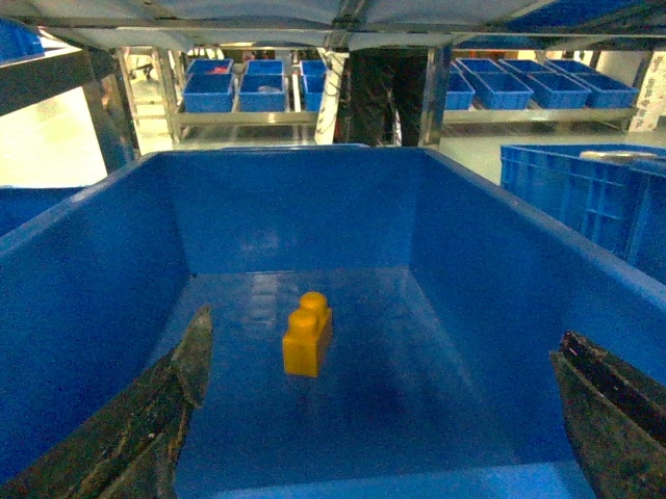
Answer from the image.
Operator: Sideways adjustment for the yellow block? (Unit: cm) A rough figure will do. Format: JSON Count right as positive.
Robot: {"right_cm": -4}
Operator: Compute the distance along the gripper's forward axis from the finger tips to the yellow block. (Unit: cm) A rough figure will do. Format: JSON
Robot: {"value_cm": 21}
